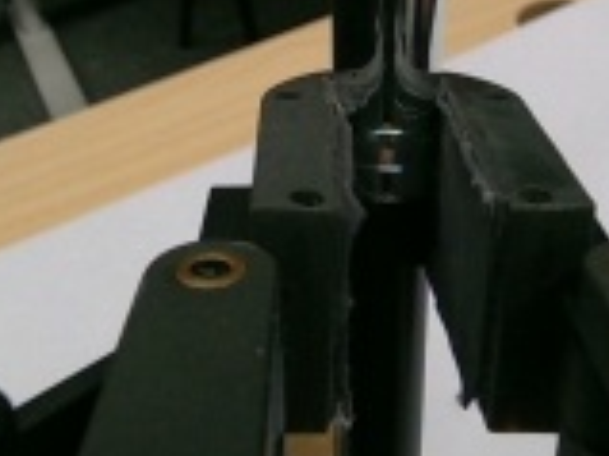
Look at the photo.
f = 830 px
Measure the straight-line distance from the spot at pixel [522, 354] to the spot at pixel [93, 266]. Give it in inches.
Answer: 10.7
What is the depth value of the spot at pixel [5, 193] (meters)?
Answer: 0.395
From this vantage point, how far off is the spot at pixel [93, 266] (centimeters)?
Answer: 33.2
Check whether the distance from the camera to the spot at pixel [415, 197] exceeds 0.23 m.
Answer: No.
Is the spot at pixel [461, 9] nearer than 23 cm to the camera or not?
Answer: No.
